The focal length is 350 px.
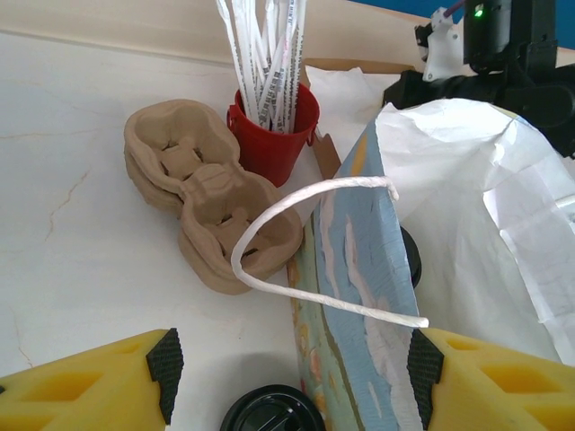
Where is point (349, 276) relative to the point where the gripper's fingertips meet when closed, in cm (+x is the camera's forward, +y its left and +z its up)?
(13.8, -3.8, -0.5)

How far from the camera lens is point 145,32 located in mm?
531

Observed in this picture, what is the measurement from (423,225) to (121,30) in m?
0.508

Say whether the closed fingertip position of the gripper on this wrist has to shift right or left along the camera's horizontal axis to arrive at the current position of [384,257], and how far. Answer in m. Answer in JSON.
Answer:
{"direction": "right", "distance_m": 0.048}

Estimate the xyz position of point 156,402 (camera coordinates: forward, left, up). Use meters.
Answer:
(0.080, 0.030, -0.043)

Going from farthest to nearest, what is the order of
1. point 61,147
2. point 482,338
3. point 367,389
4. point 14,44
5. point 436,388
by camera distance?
point 14,44, point 61,147, point 482,338, point 367,389, point 436,388

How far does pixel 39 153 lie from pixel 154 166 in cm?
18.9

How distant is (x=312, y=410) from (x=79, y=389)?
285 mm

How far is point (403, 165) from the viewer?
0.967 ft

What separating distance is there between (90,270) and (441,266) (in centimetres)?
35.7

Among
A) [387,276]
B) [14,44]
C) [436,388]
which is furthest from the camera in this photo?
[14,44]

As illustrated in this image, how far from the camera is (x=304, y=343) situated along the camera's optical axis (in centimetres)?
36.7

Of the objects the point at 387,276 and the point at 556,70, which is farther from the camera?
the point at 556,70

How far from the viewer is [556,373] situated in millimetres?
65

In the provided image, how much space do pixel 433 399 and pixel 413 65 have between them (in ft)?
2.202

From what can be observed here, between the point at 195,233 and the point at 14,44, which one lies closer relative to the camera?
the point at 195,233

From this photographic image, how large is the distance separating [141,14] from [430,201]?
0.477 meters

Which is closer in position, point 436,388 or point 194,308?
point 436,388

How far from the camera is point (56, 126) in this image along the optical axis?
44.2cm

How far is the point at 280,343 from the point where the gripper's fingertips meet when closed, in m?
0.312

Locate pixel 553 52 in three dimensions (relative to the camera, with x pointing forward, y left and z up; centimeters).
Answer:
(30.6, -23.2, 14.2)

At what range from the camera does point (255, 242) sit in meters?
0.380

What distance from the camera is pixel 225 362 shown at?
36.4 cm

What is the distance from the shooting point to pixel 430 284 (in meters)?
0.348

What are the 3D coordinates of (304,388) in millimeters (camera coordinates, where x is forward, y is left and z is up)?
(364, -17, -180)

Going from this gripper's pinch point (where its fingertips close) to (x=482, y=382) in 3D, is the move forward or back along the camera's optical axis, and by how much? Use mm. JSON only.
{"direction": "back", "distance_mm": 31}

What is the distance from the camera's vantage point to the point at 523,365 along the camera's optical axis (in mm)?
69
